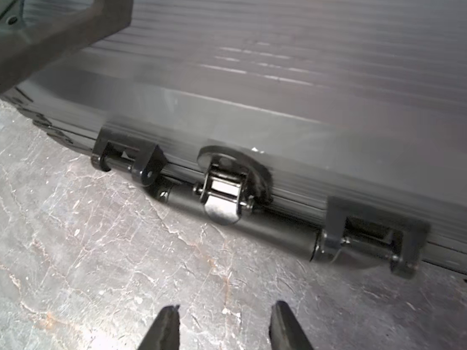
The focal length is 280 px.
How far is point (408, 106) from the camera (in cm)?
9.8
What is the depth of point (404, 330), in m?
0.153
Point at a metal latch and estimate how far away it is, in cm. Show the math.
Position in the image: (234, 187)
Endpoints: (229, 224), (237, 151)
Size in pixels = √((237 - 229)² + (224 - 151)²) = 73 px
Real size ≈ 3.4 cm
Depth = focal length × real size / size in pixels = 280 × 3.4 / 73 = 13.0 cm
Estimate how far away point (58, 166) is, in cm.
24.7
